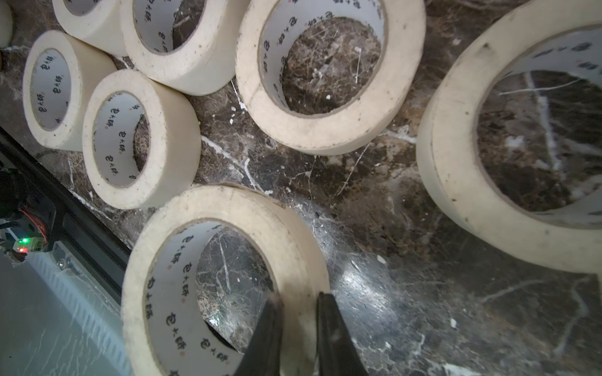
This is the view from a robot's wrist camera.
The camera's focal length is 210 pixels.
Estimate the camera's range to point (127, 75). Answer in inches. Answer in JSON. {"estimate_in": 7.3}
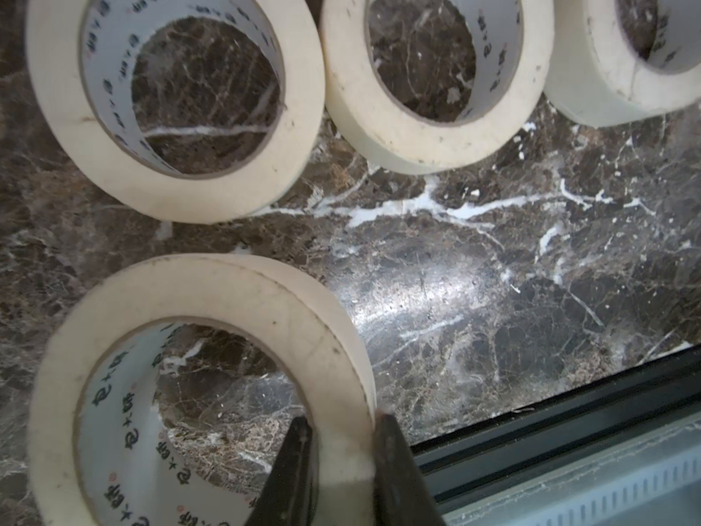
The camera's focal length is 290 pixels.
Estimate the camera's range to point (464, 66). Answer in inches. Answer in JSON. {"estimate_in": 7.1}
